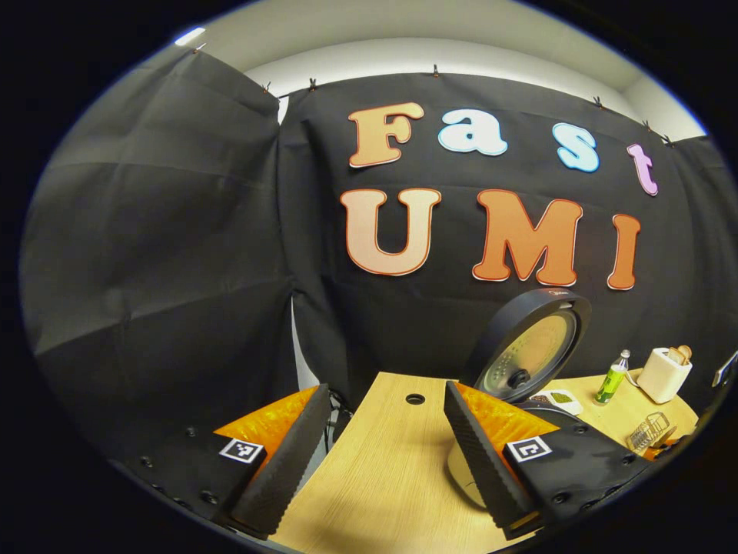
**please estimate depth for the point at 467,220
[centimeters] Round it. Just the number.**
68

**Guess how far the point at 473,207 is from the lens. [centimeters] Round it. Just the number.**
66

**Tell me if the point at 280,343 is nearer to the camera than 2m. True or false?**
True.

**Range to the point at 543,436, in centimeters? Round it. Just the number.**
6

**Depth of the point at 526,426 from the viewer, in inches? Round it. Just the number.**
3

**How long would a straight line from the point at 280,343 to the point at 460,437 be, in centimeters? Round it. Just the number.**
92

